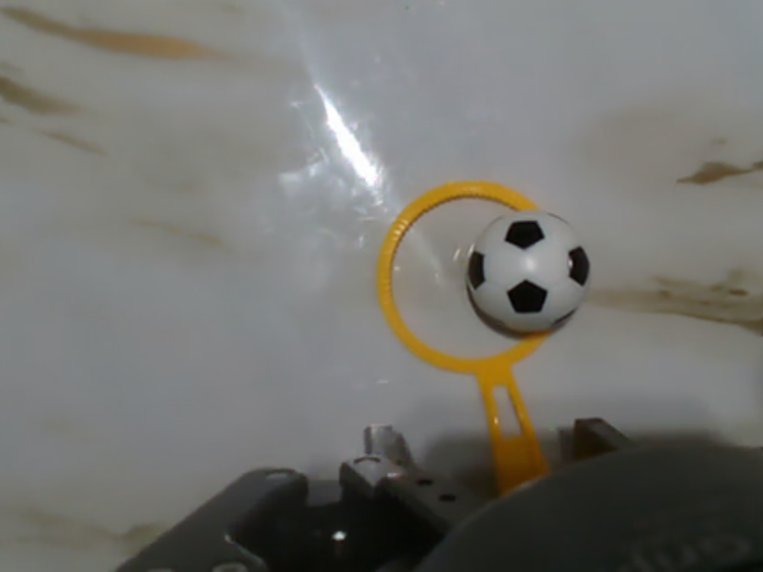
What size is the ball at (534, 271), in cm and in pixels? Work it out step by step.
True size ≈ 3.3 cm
Edges: (468, 271), (589, 271)
Size in pixels = 589 - 468 = 121 px
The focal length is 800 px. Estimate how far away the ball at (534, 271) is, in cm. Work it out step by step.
Distance from the camera = focal length * true size / size in pixels = 800 * 3.3 / 121 = 21.8 cm
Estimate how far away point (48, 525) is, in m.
0.255
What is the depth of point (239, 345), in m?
0.256
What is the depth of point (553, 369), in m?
0.252
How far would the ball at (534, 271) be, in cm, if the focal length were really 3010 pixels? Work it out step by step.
Distance from the camera = focal length * true size / size in pixels = 3010 * 3.3 / 121 = 82.1 cm
